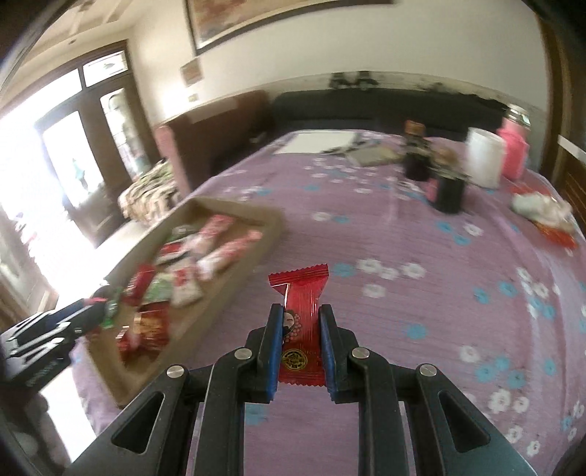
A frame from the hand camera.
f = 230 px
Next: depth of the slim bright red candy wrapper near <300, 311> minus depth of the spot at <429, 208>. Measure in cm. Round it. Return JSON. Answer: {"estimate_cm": -18}
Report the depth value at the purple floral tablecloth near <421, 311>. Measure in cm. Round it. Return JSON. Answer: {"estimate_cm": 19}
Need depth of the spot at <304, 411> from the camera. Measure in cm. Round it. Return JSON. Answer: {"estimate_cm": 15}
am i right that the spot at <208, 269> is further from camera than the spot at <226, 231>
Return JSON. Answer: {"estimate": false}
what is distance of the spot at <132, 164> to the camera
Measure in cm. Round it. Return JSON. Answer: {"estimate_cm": 237}
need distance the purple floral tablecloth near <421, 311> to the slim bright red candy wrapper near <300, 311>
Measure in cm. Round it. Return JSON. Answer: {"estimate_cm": 15}
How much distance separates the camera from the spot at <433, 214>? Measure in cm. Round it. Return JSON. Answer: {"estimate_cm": 29}
